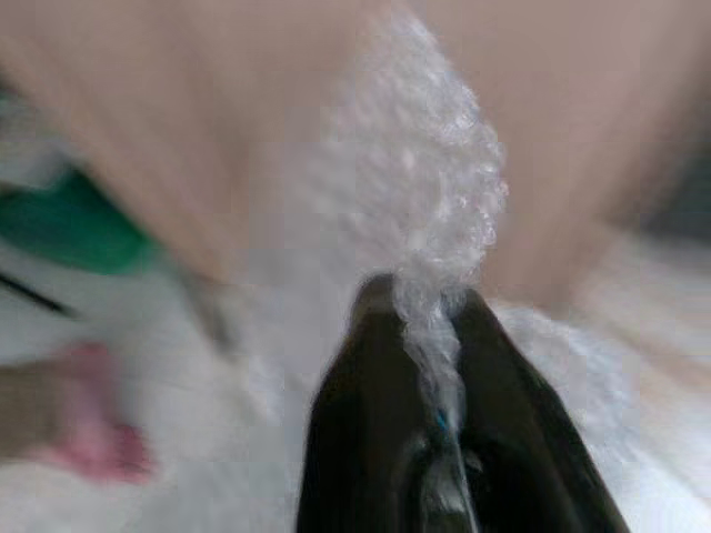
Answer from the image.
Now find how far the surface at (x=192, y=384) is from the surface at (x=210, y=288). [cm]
18.6 cm
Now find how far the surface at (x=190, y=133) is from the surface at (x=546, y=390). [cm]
41.6 cm
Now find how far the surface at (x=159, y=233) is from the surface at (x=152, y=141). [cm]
31.0 cm
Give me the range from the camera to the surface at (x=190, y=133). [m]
0.415 m
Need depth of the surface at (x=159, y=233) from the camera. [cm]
72.8 cm
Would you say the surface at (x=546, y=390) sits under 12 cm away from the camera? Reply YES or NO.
YES
